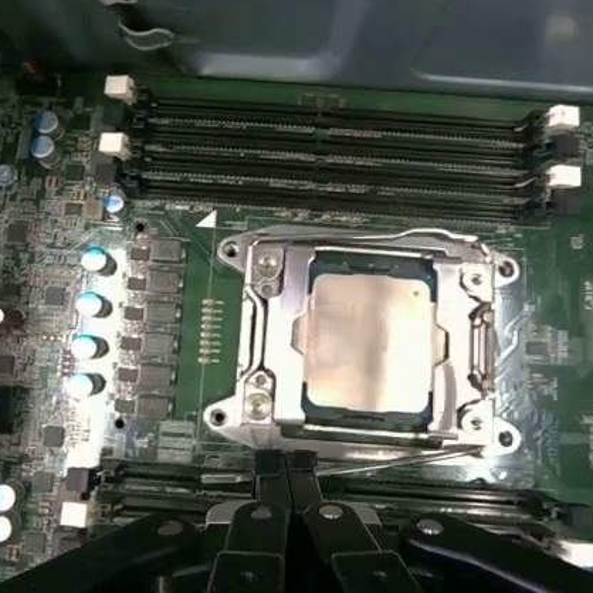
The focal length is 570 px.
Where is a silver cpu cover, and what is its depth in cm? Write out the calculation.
Pixel: (366, 351)
Edges: (242, 332), (492, 352)
Size in pixels = √((492 − 242)² + (352 − 332)²) = 251 px
Physical size ≈ 8.2 cm
Depth = focal length × physical size / size in pixels = 570 × 8.2 / 251 = 18.6 cm
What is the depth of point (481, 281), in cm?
18.6
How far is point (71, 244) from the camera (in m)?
0.194
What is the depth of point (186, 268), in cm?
19.2
